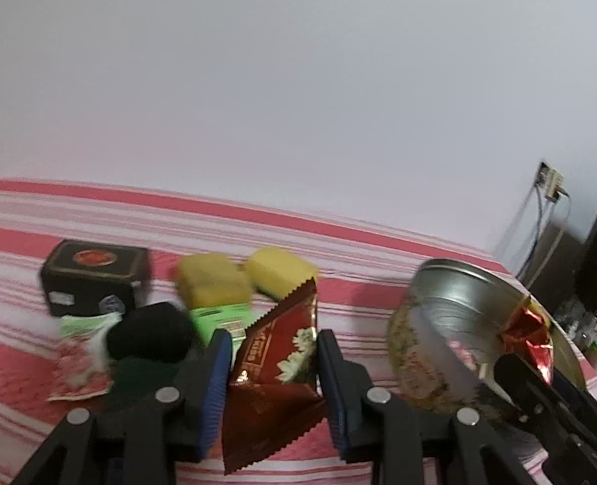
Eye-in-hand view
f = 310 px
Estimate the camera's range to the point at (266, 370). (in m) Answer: About 0.102 m.
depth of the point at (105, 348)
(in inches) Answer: Around 6.8 in.
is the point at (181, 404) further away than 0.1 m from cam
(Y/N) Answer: N.
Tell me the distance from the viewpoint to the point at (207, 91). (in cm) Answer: Close to 42.2 cm.
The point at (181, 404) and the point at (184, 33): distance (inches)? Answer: Looks like 19.1 in.
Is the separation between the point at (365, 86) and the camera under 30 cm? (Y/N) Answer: N.
